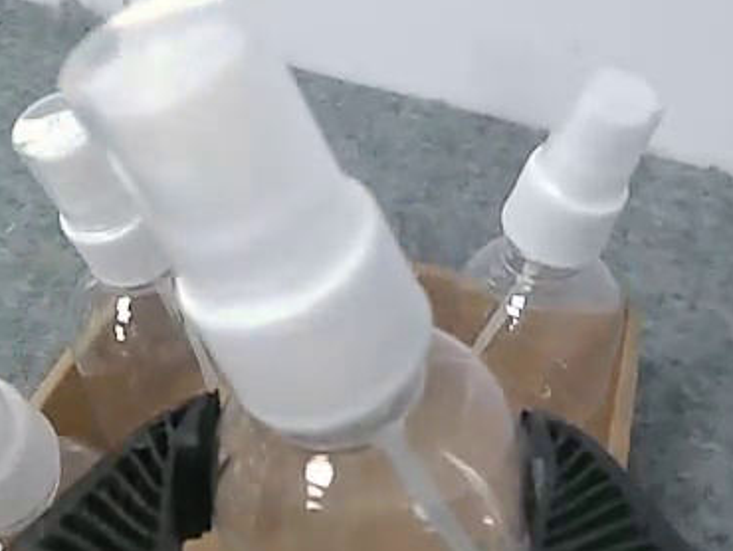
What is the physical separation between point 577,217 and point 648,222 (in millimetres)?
189

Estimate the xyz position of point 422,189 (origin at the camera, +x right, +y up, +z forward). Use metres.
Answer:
(0.024, 0.036, 0.375)

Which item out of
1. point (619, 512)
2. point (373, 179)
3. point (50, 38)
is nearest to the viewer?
point (619, 512)

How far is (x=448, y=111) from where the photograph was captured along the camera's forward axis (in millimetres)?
414

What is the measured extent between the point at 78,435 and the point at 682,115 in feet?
0.868

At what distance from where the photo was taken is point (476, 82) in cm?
40.3

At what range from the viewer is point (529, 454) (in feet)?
0.386

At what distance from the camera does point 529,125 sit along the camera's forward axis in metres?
0.405

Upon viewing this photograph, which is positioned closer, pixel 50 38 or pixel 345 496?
pixel 345 496

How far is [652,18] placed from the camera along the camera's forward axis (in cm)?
34.6

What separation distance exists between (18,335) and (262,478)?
243mm

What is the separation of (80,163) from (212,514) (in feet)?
0.272

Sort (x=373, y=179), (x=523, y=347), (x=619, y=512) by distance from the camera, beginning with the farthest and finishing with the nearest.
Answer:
(x=373, y=179)
(x=523, y=347)
(x=619, y=512)

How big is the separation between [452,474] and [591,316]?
0.110m

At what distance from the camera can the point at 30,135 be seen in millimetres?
171

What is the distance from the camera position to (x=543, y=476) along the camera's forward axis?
111mm

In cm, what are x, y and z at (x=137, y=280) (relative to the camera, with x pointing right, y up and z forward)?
(-5.0, -0.1, 19.7)

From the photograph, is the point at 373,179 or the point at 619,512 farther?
the point at 373,179

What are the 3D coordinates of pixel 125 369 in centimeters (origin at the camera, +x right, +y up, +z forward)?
(-5.9, -2.3, 21.9)

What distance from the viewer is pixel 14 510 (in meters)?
0.152

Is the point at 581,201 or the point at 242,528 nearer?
the point at 242,528

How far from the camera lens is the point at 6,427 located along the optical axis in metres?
0.143

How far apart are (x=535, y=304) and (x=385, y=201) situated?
0.172 metres
